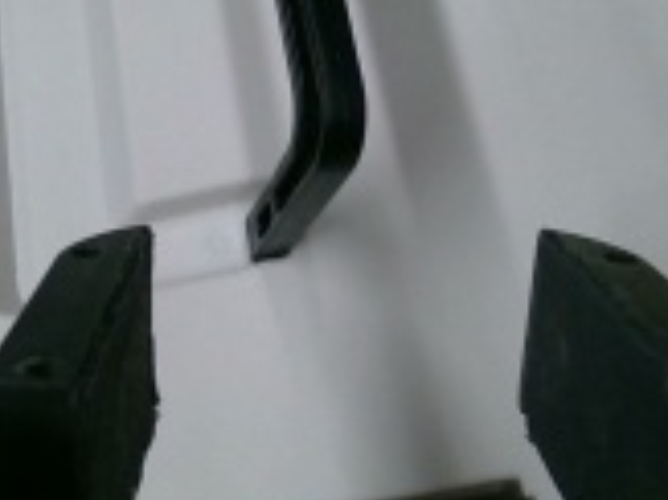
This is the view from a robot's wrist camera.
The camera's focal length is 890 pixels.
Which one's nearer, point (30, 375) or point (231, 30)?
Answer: point (30, 375)
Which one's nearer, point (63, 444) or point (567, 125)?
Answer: point (63, 444)
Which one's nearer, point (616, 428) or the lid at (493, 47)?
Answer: point (616, 428)
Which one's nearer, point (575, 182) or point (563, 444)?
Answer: point (563, 444)
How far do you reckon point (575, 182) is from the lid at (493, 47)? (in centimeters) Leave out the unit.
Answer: 3.0
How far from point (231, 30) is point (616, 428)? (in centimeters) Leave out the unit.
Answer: 11.8
